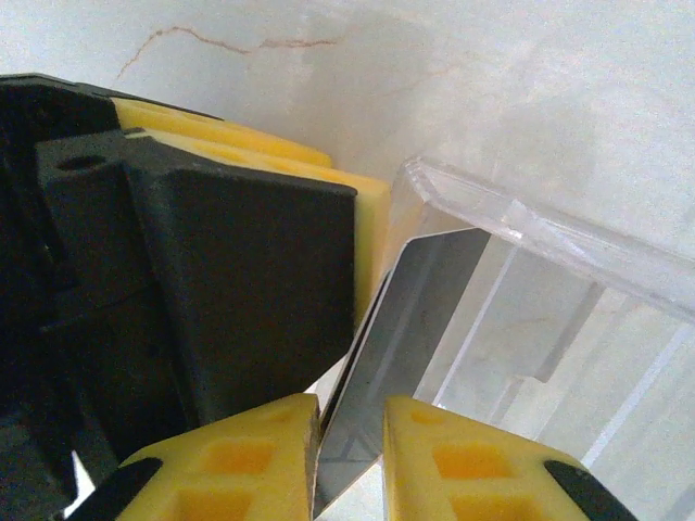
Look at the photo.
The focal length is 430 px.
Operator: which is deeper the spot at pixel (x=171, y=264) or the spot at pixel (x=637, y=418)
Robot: the spot at pixel (x=637, y=418)
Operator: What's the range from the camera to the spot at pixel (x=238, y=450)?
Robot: 70 millimetres
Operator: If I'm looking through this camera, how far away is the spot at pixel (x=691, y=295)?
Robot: 110 millimetres
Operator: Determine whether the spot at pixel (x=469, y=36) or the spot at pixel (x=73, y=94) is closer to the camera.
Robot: the spot at pixel (x=73, y=94)
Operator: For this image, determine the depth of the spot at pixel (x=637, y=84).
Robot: 104 millimetres
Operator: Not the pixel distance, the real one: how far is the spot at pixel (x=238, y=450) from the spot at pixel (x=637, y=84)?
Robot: 122 millimetres
